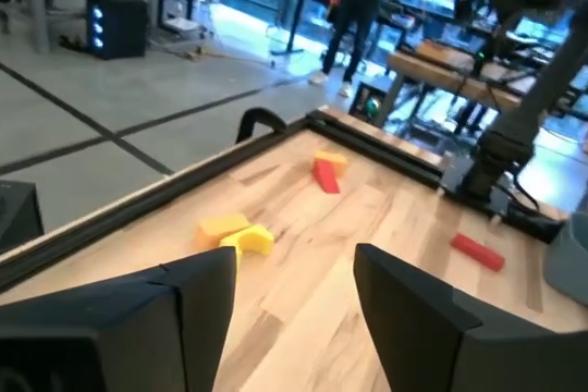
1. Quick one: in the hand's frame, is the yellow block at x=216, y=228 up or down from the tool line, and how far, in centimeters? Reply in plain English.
The up/down move of the end effector in its own frame that lines it up with the yellow block at x=216, y=228 is 12.3 cm down.
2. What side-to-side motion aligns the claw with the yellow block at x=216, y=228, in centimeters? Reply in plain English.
For the yellow block at x=216, y=228: 6.6 cm to the left.
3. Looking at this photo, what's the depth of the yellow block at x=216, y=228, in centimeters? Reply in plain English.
Approximately 42.8 cm.
